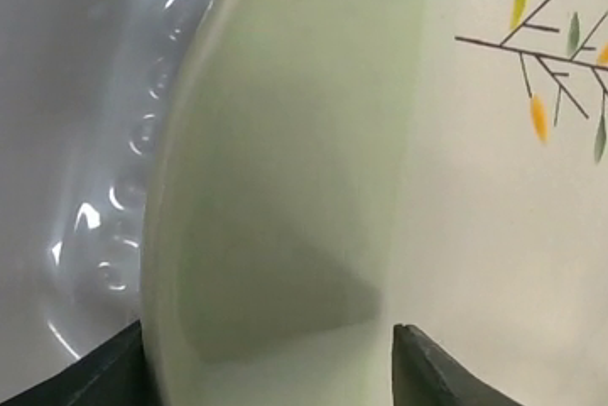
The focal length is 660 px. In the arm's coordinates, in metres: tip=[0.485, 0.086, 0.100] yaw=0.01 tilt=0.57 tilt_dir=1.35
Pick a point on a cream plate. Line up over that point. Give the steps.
Cream plate: pixel (441, 127)
Going straight down, the gripper lands at: (278, 335)
Gap right in the image ≈ 0.039 m
Gap up in the image ≈ 0.045 m
Image right, in the arm's axes = (cos(yaw), sin(yaw)) = (cos(0.01), sin(0.01)) = (1.000, 0.010)
Image up, in the arm's axes = (-sin(yaw), cos(yaw)) = (-0.010, 1.000)
Move = gap right × image right + gap up × image up = 0.039 × (1.000, 0.010) + 0.045 × (-0.010, 1.000) = (0.039, 0.045) m
Goal = tip + move = (0.485, 0.086) + (0.039, 0.045) = (0.524, 0.131) m
Length of the move = √(0.039² + 0.045²) = 0.060 m
Already lined up (within 0.02 m)? 0.060 ≥ 0.02, so no
